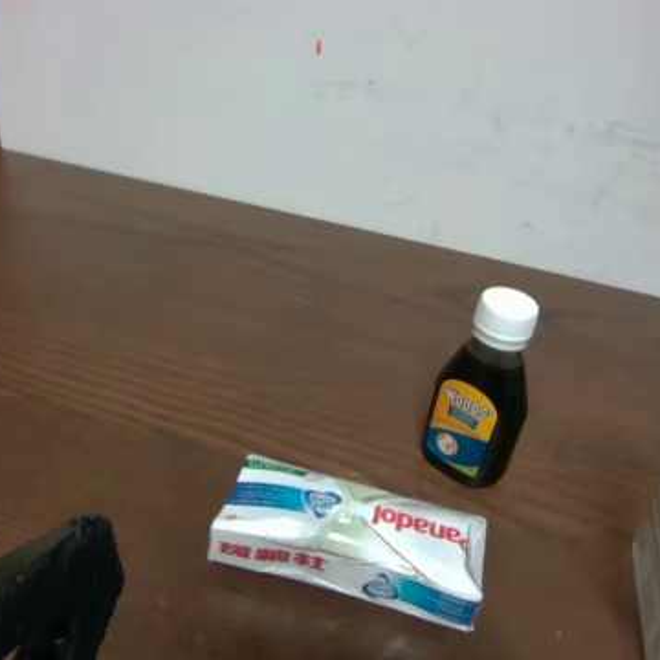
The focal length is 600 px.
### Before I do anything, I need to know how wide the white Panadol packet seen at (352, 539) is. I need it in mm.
47 millimetres wide.

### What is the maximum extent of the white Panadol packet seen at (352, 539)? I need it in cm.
I make the white Panadol packet seen at (352, 539) about 12 centimetres.

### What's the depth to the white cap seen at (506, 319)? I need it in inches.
About 11 inches from the camera.

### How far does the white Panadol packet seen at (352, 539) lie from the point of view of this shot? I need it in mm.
259 millimetres, roughly.

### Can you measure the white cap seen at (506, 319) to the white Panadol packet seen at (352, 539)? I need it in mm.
roughly 124 millimetres

